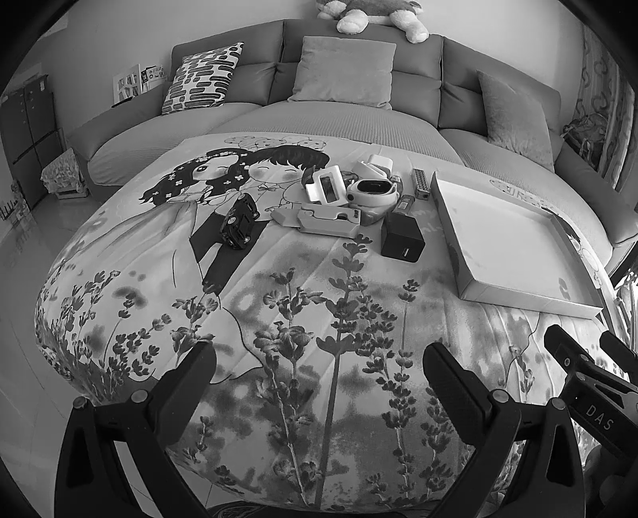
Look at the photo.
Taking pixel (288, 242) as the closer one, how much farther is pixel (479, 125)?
49 cm
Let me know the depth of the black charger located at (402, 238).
24 cm
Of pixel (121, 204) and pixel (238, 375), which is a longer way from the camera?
Pixel (121, 204)
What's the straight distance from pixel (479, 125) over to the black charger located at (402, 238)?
102 cm
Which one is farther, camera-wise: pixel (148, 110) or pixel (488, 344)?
Pixel (148, 110)
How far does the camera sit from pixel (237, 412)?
14 cm
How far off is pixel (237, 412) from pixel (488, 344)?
22 cm
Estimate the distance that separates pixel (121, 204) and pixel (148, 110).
118 cm
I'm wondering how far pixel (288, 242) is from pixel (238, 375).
15 cm
